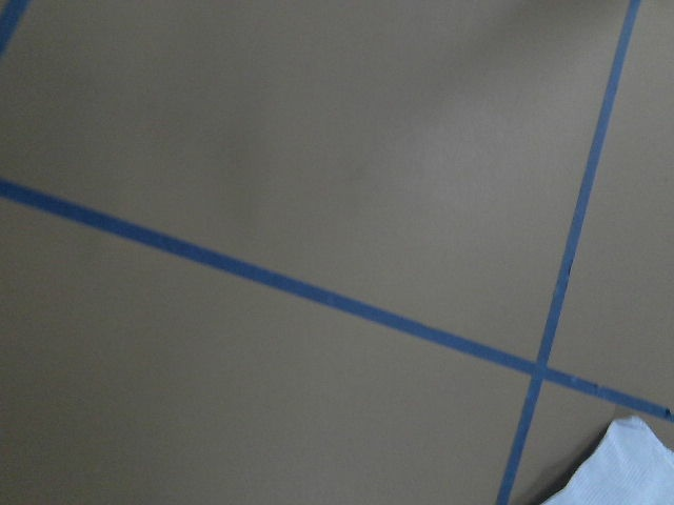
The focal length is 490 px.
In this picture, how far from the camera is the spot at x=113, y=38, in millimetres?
From the lens, the spot at x=113, y=38 is about 286 millimetres away.
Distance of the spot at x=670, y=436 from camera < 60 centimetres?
yes
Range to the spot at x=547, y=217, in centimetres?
Along the camera's viewing axis, the spot at x=547, y=217 is 36.0 centimetres out.
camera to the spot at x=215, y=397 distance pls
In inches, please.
From where the picture was taken, the spot at x=215, y=397 is about 11.3 inches away.
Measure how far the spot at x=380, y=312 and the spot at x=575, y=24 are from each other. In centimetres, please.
Measured in 3D, the distance from the spot at x=380, y=312 to the spot at x=575, y=24 is 27.5 centimetres.
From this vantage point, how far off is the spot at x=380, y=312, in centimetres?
The spot at x=380, y=312 lies at roughly 31.8 centimetres from the camera.
